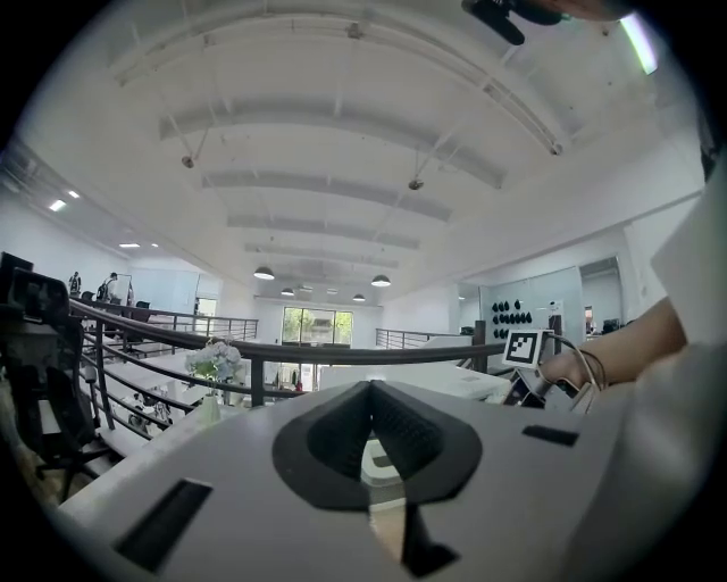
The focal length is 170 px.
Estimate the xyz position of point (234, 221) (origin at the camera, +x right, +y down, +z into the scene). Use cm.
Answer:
(-347.6, -188.8, 364.0)

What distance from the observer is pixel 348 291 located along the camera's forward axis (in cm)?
685.6

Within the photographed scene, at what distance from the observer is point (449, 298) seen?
3.857m

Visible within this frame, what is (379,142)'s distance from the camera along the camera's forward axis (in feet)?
6.177

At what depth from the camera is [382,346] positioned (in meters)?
6.632

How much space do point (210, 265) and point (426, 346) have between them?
18.575 feet

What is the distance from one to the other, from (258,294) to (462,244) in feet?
23.186

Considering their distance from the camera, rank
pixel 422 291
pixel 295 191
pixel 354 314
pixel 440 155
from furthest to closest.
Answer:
pixel 354 314, pixel 422 291, pixel 295 191, pixel 440 155

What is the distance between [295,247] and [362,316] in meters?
3.609

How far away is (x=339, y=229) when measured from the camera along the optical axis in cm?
430.0

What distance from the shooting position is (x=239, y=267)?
16.444ft

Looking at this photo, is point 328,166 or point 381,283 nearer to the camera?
point 328,166

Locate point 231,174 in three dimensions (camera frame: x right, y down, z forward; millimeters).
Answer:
(-2577, -2251, 2346)

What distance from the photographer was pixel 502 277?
138.50 inches

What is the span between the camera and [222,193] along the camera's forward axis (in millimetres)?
2741

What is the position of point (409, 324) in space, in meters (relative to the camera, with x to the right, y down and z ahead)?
(1.421, 1.063, 5.575)

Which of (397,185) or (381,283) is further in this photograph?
(381,283)

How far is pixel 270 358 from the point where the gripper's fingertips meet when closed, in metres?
0.798

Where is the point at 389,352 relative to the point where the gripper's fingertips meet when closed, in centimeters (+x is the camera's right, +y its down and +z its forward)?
(11.1, 27.1, 77.9)

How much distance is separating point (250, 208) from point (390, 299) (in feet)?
17.822

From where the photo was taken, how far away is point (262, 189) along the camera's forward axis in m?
2.841

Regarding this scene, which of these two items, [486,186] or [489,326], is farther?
[489,326]

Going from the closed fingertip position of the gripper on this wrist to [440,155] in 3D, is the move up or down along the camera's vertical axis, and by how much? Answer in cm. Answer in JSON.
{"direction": "up", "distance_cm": 200.0}

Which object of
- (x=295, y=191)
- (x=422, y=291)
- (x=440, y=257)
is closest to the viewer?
(x=295, y=191)

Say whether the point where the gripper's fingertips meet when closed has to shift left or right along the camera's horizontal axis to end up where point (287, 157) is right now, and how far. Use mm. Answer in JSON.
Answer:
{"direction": "left", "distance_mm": 1302}

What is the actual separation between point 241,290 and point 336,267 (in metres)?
3.600

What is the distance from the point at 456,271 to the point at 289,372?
7158mm
